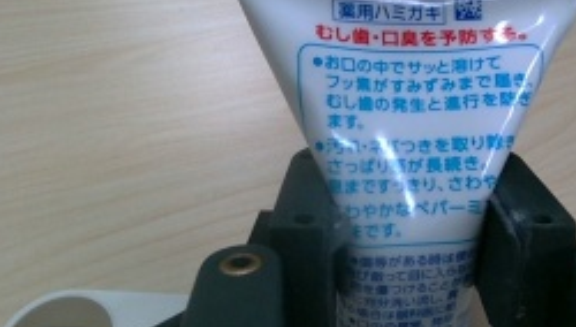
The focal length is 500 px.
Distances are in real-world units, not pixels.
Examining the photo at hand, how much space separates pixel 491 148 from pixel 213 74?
10.01 inches

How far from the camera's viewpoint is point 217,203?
25.2cm

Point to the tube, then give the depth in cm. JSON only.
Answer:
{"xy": [420, 95], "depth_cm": 8.0}

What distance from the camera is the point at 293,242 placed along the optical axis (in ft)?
0.246

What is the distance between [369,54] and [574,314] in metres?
0.050

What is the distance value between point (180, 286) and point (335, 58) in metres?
0.164

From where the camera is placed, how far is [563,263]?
2.79 inches

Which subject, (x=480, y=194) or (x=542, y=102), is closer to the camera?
(x=480, y=194)

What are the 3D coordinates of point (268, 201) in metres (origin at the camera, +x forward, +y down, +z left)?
(0.256, 0.019, 0.009)

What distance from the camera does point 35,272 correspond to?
22.1 cm

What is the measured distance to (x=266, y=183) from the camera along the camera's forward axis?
0.263 meters

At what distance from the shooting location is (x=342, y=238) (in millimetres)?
83

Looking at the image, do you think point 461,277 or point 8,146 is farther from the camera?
point 8,146

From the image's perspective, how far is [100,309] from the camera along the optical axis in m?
0.113

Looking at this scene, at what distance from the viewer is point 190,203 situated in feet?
0.822

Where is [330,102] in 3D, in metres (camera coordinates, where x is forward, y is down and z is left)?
(0.084, -0.010, -0.007)

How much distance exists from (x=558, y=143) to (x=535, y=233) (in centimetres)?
27.2
